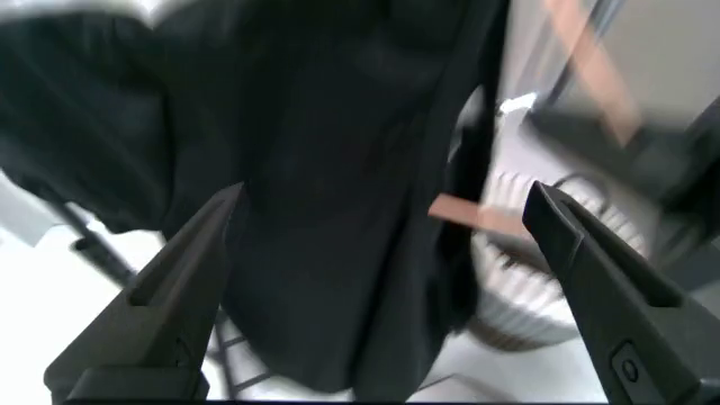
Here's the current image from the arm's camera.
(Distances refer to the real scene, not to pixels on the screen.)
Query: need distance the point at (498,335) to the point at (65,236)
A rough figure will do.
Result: Roughly 1.54 meters in a straight line.
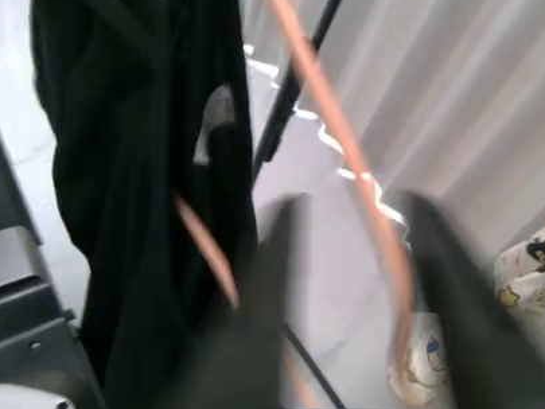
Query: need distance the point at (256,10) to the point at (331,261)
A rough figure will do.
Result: Roughly 1.18 meters in a straight line.
